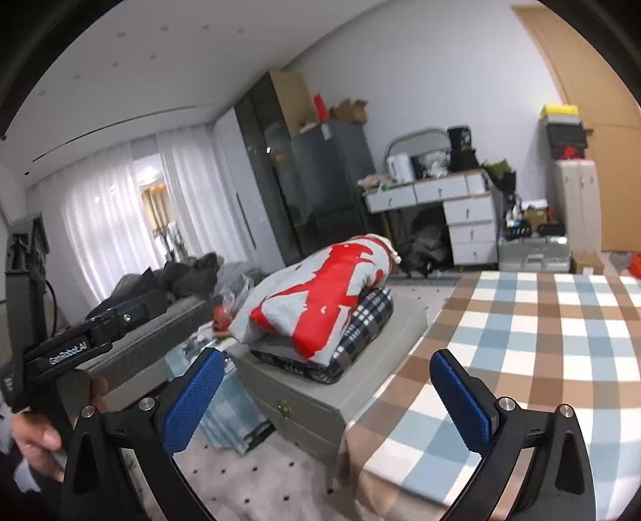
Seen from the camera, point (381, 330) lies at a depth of 52.2cm.
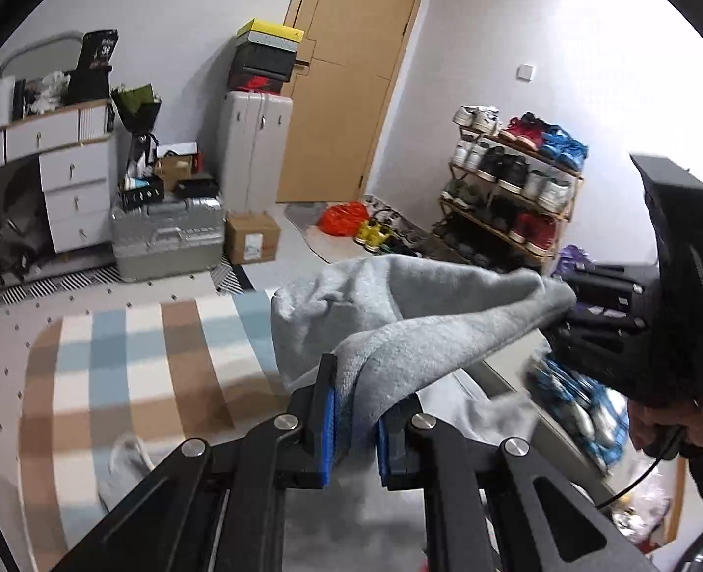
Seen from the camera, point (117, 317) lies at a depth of 39.6cm.
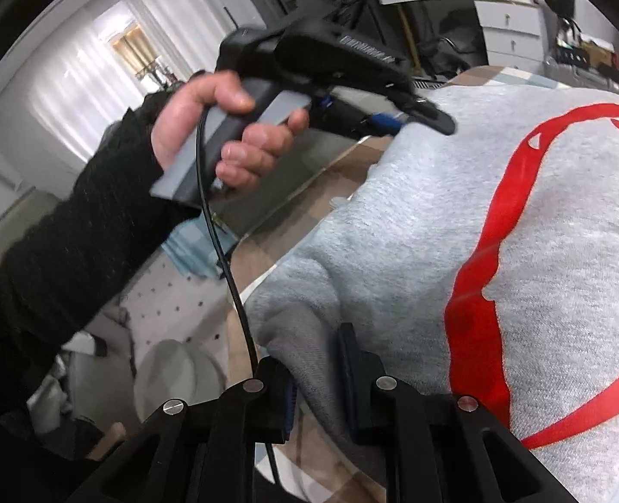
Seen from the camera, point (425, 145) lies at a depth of 18.5cm.
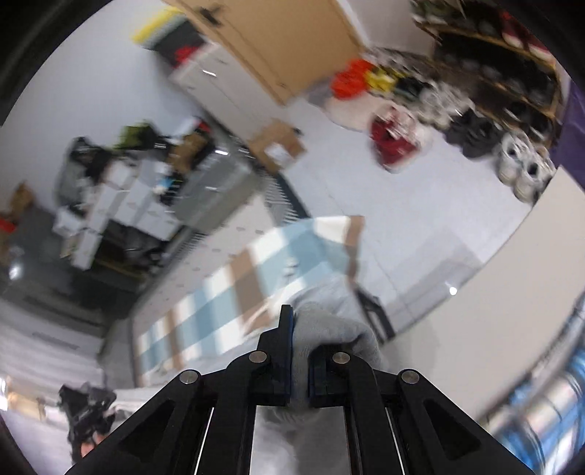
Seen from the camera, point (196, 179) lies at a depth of 98.4cm.
